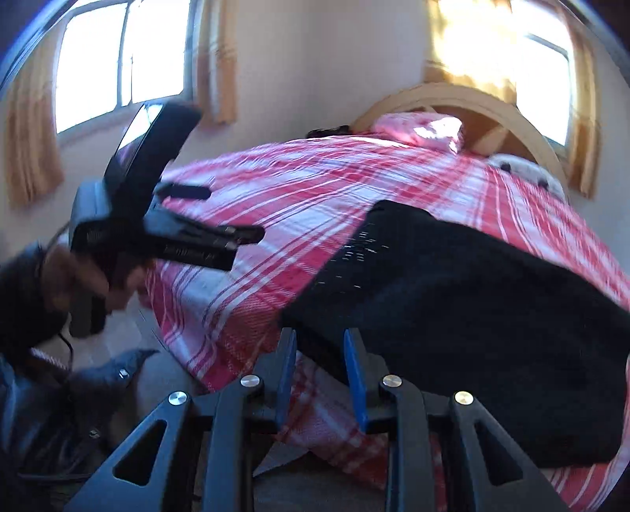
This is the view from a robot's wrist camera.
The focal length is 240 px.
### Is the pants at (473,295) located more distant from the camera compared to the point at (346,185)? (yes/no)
no

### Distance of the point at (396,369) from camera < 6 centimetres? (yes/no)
no

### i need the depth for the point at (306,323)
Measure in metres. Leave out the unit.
0.153

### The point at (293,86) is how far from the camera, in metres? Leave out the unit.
1.664

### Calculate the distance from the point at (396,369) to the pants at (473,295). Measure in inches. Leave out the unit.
2.8

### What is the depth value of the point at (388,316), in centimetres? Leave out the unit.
14.5

